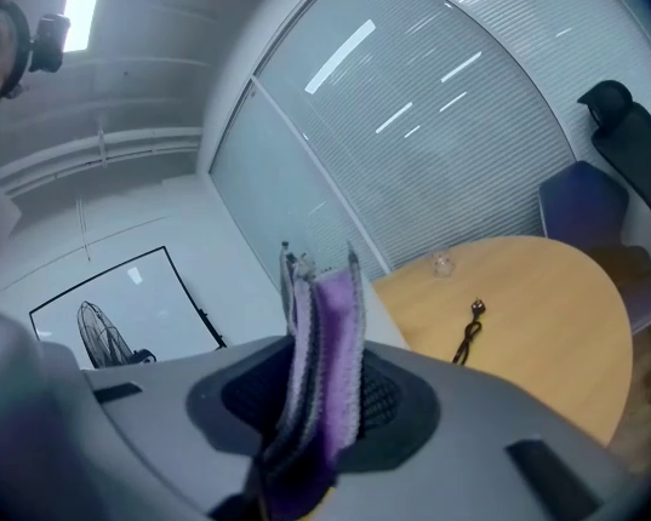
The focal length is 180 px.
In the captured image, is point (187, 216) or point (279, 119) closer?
point (279, 119)

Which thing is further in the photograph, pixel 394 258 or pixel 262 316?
pixel 262 316

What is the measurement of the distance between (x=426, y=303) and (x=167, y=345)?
154.3 cm

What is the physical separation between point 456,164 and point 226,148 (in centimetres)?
175.2

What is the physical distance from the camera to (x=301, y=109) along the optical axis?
0.866 meters

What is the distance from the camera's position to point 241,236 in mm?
1766

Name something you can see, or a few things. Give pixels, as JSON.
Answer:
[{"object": "purple cloth", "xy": [337, 299]}]

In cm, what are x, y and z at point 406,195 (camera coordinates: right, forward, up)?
(39.2, 80.5, 30.6)

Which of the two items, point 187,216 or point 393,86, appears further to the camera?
point 187,216

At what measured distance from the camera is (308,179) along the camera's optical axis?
105.2 centimetres

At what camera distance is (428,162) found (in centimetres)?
68.7

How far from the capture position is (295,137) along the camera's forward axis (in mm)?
970

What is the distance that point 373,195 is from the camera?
35.09 inches

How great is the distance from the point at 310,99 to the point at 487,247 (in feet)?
3.725

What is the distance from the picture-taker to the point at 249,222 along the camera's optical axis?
1.567 m

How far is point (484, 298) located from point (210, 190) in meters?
2.302

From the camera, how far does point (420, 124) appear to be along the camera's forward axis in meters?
0.625

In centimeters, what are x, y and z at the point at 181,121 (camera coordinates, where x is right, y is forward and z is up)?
(-181.3, 153.2, 170.6)
